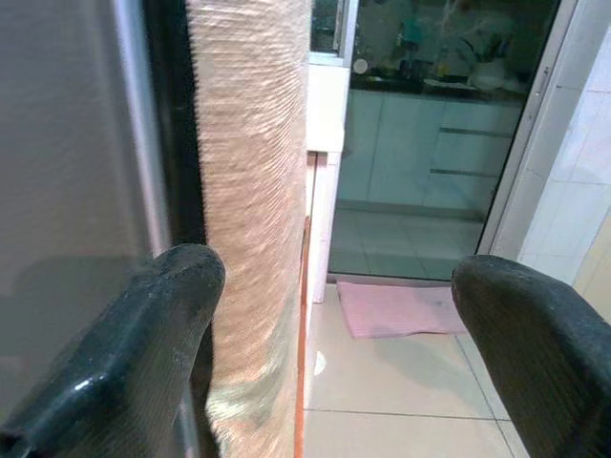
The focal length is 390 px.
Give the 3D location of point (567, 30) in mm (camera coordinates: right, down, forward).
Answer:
(667, -514, 1000)

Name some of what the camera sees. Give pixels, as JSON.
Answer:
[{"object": "beige cloth", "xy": [249, 191]}]

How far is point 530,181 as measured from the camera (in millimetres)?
1127

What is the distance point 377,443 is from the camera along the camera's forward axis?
0.941 meters

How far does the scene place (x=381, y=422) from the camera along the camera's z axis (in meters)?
0.975

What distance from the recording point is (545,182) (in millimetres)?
1098

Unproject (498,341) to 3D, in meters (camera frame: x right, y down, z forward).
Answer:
(0.040, 0.023, 0.081)

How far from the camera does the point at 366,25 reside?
1.046 metres

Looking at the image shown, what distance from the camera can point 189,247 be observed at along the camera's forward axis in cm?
9.6

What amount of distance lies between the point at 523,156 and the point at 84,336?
1268 mm

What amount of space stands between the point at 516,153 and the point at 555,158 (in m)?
0.100

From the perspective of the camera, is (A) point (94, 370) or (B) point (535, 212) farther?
(B) point (535, 212)

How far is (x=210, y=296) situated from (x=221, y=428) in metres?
0.102

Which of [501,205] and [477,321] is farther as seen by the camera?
[501,205]

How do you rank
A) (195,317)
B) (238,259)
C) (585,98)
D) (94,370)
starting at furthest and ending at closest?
(585,98), (238,259), (195,317), (94,370)

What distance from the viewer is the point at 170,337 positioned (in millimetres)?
71

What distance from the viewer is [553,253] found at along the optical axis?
1183 mm
